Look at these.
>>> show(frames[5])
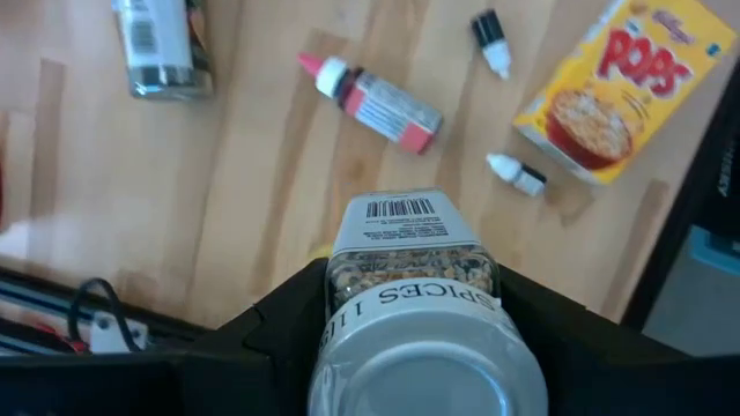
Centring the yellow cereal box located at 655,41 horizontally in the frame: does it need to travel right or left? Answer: Left
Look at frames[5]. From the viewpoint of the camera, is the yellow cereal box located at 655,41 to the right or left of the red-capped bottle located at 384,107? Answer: Right
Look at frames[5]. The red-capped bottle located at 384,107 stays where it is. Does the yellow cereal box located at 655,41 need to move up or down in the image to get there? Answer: Down
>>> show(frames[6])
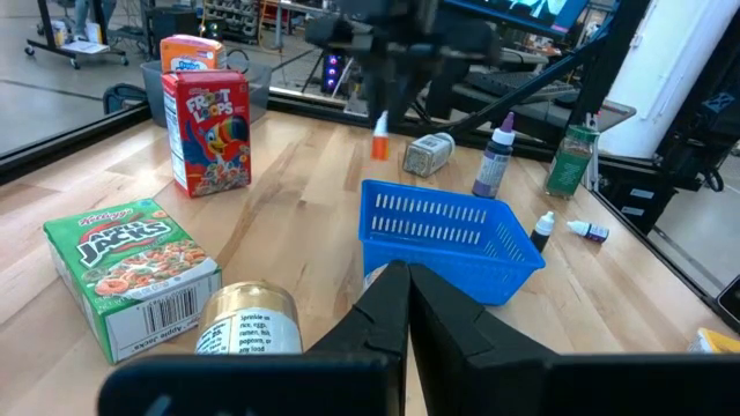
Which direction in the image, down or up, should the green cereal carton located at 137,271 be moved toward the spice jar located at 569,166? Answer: Up
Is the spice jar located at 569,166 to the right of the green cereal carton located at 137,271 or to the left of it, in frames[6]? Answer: Right
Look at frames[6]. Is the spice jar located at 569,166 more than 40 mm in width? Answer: Yep
